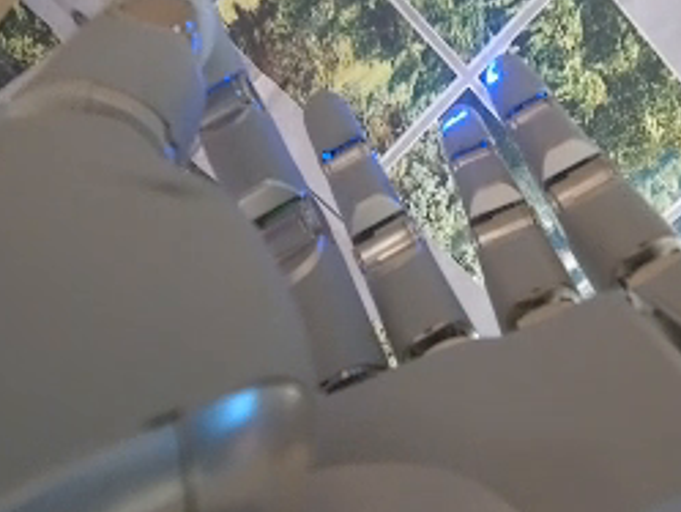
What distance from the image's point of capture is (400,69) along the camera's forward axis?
0.47 m

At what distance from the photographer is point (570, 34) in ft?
1.42

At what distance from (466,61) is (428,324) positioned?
0.38 metres

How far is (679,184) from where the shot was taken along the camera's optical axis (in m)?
0.46

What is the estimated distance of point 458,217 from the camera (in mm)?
517

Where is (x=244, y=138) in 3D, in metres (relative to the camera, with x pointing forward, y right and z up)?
(0.130, -0.019, 0.023)

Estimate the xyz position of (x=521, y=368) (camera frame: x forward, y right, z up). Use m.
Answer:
(0.068, 0.021, -0.012)

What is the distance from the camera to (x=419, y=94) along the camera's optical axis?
47.9cm

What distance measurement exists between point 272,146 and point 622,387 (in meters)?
0.09

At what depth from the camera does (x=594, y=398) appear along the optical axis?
0.205 ft

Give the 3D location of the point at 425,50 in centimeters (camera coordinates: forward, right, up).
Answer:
(46.4, 6.9, 14.9)

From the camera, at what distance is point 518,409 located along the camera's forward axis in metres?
0.07

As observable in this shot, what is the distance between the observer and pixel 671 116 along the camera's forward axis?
438 mm

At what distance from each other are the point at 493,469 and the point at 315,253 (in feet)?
0.23

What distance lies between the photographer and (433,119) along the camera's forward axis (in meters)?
0.48
